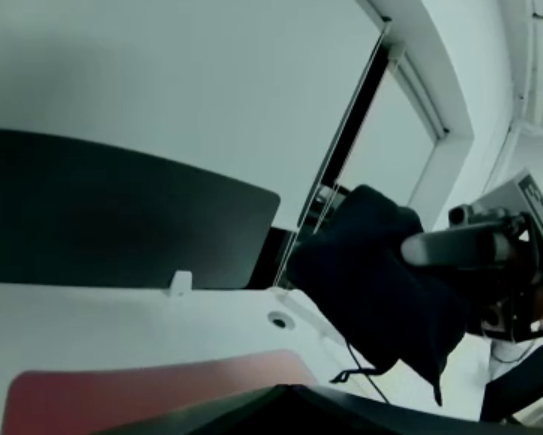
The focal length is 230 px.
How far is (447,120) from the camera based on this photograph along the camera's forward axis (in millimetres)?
1097

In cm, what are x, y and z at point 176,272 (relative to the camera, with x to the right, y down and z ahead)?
(-18.8, 10.0, 41.9)

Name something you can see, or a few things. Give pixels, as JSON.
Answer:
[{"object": "dark partition panel", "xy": [60, 216]}]

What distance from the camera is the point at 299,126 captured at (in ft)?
2.295

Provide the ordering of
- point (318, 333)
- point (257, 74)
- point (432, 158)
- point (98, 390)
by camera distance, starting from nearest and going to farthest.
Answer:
point (98, 390), point (318, 333), point (257, 74), point (432, 158)

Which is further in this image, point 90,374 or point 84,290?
point 84,290

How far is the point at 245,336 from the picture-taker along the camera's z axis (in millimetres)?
372

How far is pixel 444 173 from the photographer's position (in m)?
1.169

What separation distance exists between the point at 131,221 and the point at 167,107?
0.964 feet

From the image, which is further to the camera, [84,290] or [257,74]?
[257,74]

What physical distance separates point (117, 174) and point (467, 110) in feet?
4.695

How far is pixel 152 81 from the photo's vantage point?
0.465 metres

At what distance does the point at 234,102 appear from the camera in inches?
22.78

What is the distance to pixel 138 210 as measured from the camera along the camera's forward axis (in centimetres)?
35.8

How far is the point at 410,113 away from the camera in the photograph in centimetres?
101.4

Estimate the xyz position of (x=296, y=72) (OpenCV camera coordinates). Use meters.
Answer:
(0.064, -0.421, 0.632)

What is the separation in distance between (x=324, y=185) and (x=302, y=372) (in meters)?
0.728

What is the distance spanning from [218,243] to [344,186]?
2.267 feet
